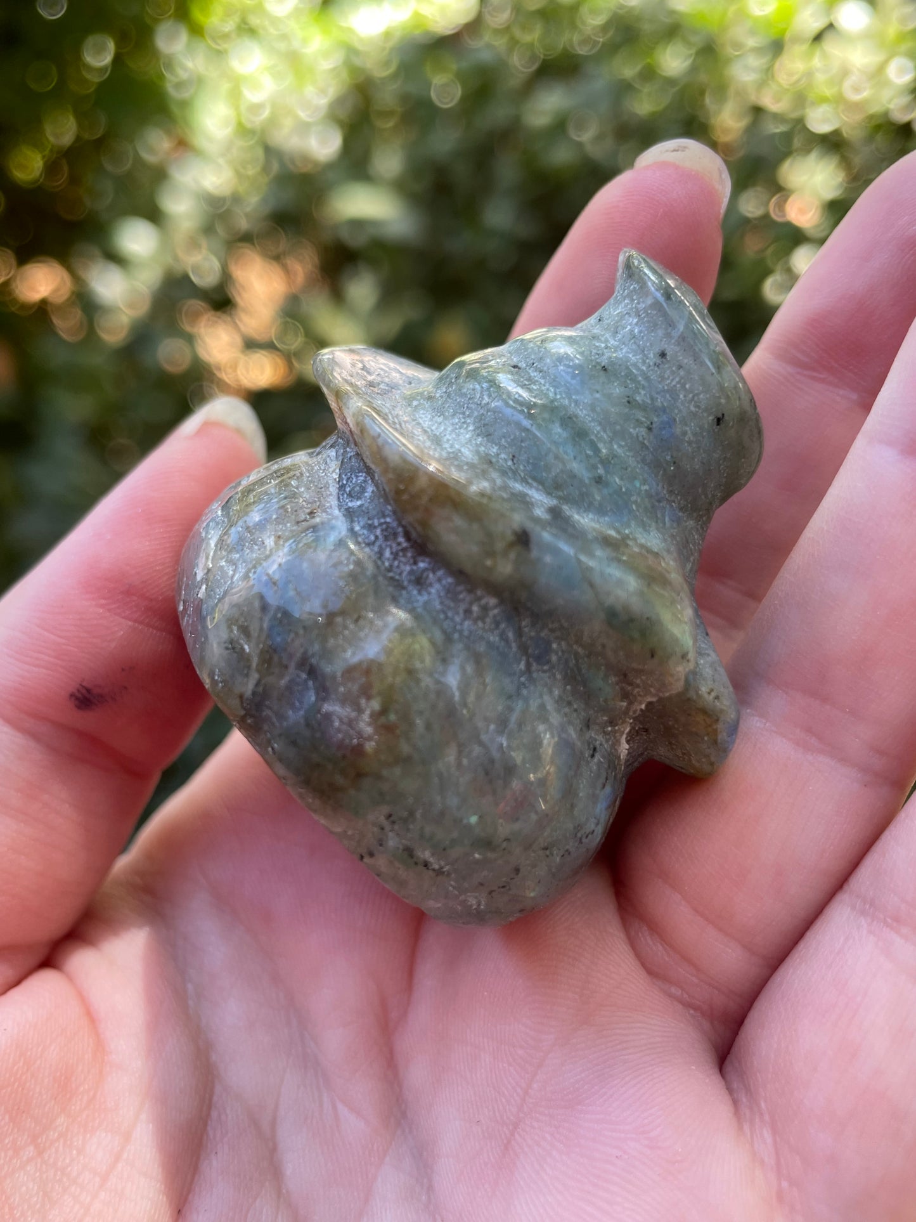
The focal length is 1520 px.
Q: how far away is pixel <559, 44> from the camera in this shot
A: Somewhere near 0.171 metres.
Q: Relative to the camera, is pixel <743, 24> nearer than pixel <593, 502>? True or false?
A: false
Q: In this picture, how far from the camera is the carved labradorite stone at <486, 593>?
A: That's 0.116 metres.
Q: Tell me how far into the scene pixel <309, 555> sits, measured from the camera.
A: Looks like 0.116 metres.
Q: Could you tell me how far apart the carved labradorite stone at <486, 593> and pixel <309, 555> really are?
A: 0.014 metres or so.
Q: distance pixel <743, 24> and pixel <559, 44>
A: They're about 0.021 metres apart.
